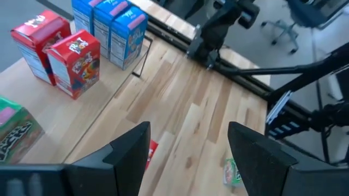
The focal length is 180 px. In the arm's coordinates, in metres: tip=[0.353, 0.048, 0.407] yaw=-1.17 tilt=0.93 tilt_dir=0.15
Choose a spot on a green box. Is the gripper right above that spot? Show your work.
Green box: pixel (13, 133)
Where the gripper would land: (128, 186)
Error right in the picture ≈ -0.178 m
Error up in the picture ≈ 0.041 m
Picture right, in the arm's axes = (cos(yaw), sin(yaw)) = (cos(-1.17), sin(-1.17)) = (0.390, -0.921)
Picture up, in the arm's axes = (-sin(yaw), cos(yaw)) = (0.921, 0.390)
Move = error right × picture right + error up × picture up = -0.178 × (0.390, -0.921) + 0.041 × (0.921, 0.390) = (-0.032, 0.180) m
Goal = tip + move = (0.353, 0.048) + (-0.032, 0.180) = (0.321, 0.228) m
Distance to move = √((-0.032)² + 0.180²) = 0.183 m
Lined up (within 0.02 m)? 0.183 ≥ 0.02, so no
